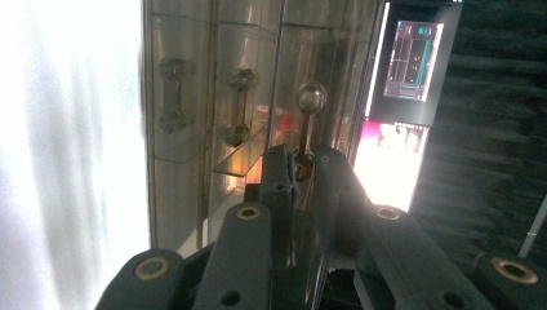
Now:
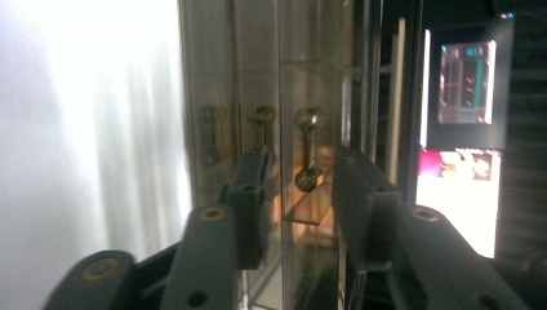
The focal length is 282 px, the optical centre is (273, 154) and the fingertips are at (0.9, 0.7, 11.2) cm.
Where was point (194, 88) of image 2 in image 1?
[156, 32]
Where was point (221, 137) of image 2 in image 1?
[187, 98]
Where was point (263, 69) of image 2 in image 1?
[253, 23]
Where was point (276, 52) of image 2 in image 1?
[275, 9]
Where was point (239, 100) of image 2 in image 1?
[215, 55]
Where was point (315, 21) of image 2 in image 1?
out of view
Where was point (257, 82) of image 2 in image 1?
[240, 35]
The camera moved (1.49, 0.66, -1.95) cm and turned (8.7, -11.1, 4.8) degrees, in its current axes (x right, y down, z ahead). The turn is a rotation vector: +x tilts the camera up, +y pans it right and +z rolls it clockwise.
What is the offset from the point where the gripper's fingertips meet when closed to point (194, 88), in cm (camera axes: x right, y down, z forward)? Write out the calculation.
Match in image 1: (156, 32)
Lens distortion: small
Without the rotation = (156, 32) rotated by (-8.7, 11.1, -4.8) degrees = (213, 92)
Disparity in x = 213 - 194 = 19 px
Pixels from centre = 213 - 273 = -60 px
Depth = (focal length · move right - pixels from centre · move ahead) / disparity = (282 · 1.49 - (-60) · (-1.95)) / 19 = (420.18 - 117) / 19 = 303.18 / 19 = 16.0 cm
Right of the camera = (x - centre x) · depth / focal length = (194 - 273) · 16.0 / 282 = -4.5 cm
Down from the camera = (y - centre y) · depth / focal length = (88 - 154) · 16.0 / 282 = -3.7 cm
Offset = (right, down, depth) - fingertips = (-4.5, -3.7, 16.0) - (0.9, 0.7, 11.2) = (-5.4, -4.4, 4.8) cm
Between the fingers? no
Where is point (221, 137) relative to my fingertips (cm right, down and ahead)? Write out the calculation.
Match in image 1: (187, 98)
Lens distortion: small
Without the rotation = (187, 98) rotated by (-8.7, 11.1, -4.8) degrees = (243, 148)
Disparity in x = 243 - 221 = 22 px
Pixels from centre = 243 - 273 = -30 px
Depth = (focal length · move right - pixels from centre · move ahead) / disparity = (282 · 1.49 - (-30) · (-1.95)) / 22 = (420.18 - 58.5) / 22 = 361.68 / 22 = 16.4 cm
Right of the camera = (x - centre x) · depth / focal length = (221 - 273) · 16.4 / 282 = -3.0 cm
Down from the camera = (y - centre y) · depth / focal length = (137 - 154) · 16.4 / 282 = -1.0 cm
Offset = (right, down, depth) - fingertips = (-3.0, -1.0, 16.4) - (0.9, 0.7, 11.2) = (-3.9, -1.7, 5.2) cm
Between the fingers? no
